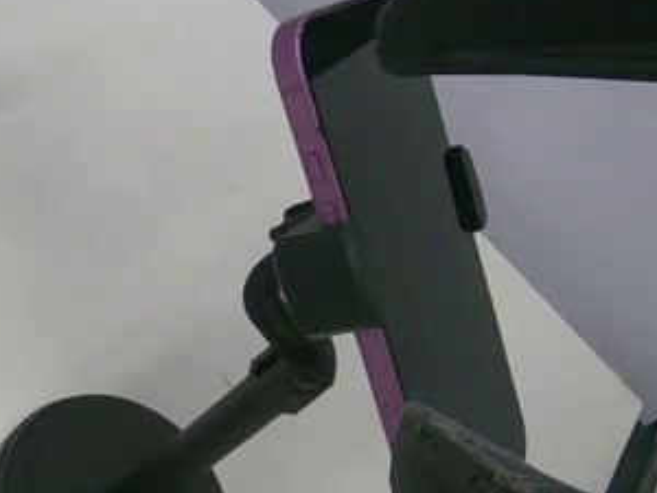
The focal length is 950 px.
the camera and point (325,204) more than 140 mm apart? Yes.
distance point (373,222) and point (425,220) Approximately 30 mm.
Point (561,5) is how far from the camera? Approximately 185 mm.
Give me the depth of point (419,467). Approximately 136 mm.
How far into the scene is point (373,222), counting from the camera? Approximately 234 mm.
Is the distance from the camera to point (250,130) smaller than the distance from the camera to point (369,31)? No.
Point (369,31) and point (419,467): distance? Approximately 137 mm.
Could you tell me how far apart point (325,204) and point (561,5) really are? Approximately 66 mm.
